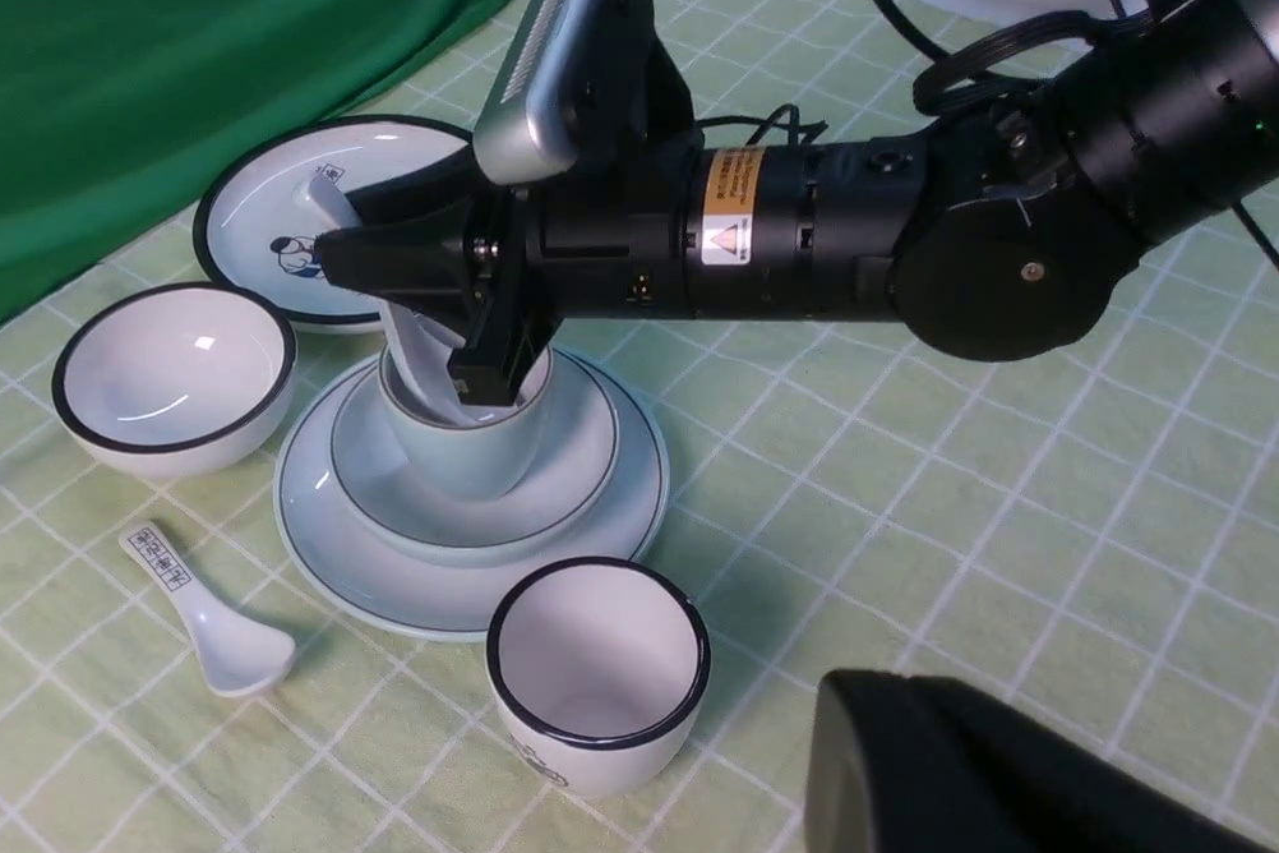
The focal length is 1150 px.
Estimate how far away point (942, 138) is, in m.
0.339
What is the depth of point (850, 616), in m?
0.490
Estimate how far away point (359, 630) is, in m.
0.498
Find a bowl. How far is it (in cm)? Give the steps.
Pixel: (172, 381)
Endpoints: (56, 407), (297, 354)
Size in pixels = sqrt((297 - 56)**2 + (407 - 354)**2) = 247 px
Actual size ~ 11.1 cm
Distance from the camera = focal length * actual size / size in pixels = 1150 * 11.1 / 247 = 51.7 cm
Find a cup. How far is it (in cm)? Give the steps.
Pixel: (598, 636)
Endpoints: (541, 774), (644, 567)
Size in pixels = sqrt((644 - 541)**2 + (774 - 567)**2) = 231 px
Actual size ~ 8.2 cm
Distance from the camera = focal length * actual size / size in pixels = 1150 * 8.2 / 231 = 40.8 cm
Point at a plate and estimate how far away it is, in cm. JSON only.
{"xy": [257, 230], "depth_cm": 67.4}
